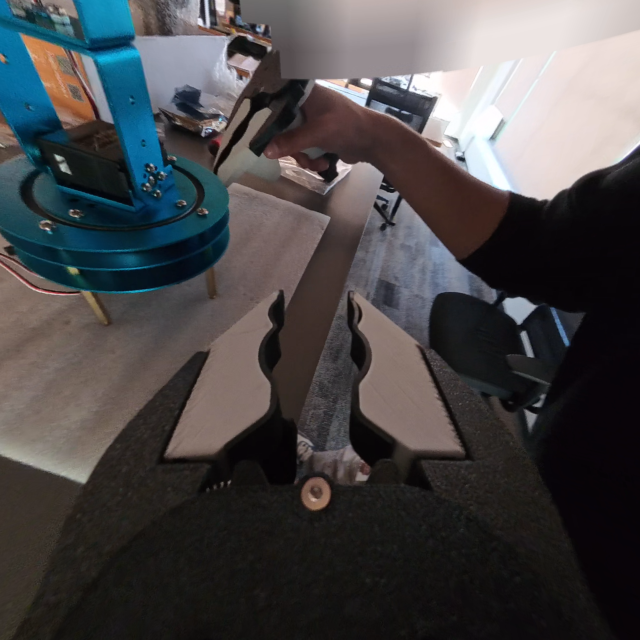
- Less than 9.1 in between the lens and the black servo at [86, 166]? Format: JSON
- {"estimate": true}
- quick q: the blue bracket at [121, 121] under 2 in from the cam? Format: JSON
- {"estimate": false}
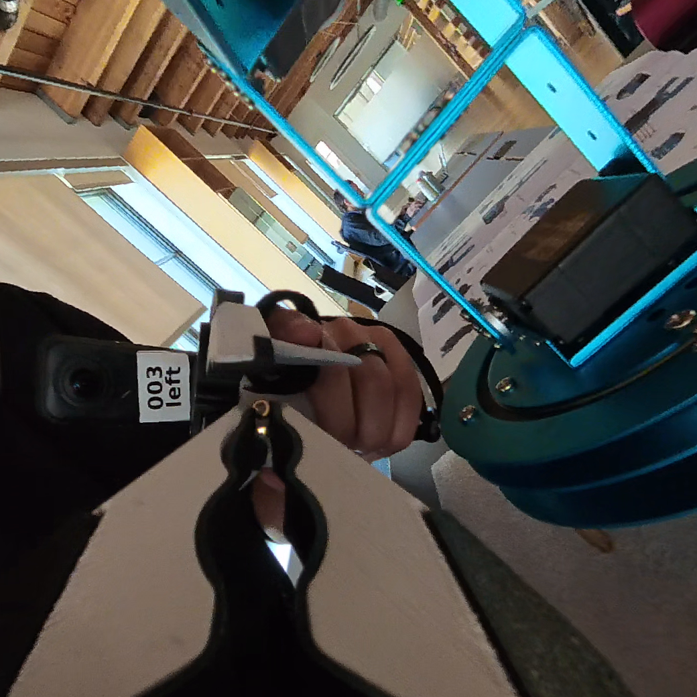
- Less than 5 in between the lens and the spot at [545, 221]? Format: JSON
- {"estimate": false}
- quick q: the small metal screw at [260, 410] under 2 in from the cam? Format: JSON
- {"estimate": false}
